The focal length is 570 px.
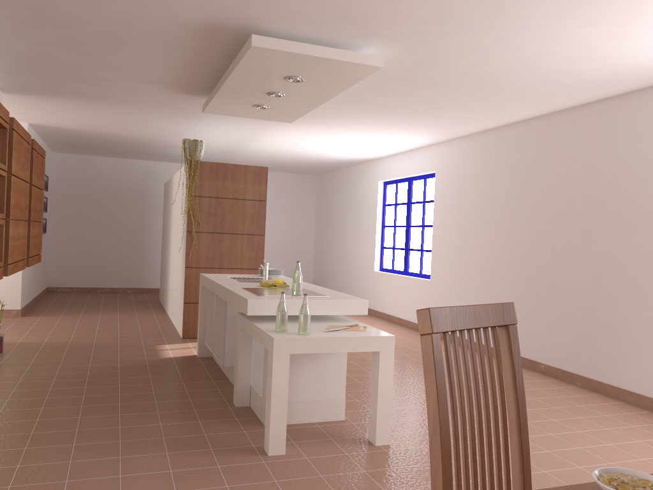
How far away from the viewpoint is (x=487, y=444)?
1313mm

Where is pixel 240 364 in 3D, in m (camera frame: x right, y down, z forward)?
(-0.60, 0.83, 3.93)

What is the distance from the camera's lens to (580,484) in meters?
1.12

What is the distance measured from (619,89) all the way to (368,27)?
2336 millimetres

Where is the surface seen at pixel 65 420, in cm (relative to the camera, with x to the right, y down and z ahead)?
(-161, 108, 349)

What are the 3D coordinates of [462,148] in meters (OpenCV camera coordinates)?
(1.64, -1.16, 6.84)

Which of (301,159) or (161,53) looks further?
(301,159)

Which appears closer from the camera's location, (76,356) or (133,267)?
(76,356)

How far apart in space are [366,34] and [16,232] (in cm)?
318

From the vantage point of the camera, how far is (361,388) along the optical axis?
15.0 feet

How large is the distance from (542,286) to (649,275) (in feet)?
3.86

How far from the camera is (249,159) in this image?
9753 millimetres

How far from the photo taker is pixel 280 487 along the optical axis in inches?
106

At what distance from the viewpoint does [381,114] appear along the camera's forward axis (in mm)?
5829

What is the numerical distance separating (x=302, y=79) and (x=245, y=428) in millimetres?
2451

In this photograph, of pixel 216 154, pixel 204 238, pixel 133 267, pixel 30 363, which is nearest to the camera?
pixel 30 363

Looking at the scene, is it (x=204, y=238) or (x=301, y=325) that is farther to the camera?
(x=204, y=238)

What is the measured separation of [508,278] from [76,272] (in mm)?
7770

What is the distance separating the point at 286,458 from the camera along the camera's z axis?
3059mm

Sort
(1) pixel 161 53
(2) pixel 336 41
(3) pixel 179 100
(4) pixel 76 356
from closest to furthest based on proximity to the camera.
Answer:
(2) pixel 336 41 → (1) pixel 161 53 → (4) pixel 76 356 → (3) pixel 179 100

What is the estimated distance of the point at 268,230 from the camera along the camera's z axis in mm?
11484

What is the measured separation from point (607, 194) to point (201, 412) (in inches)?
146

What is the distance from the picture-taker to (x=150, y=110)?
20.2ft
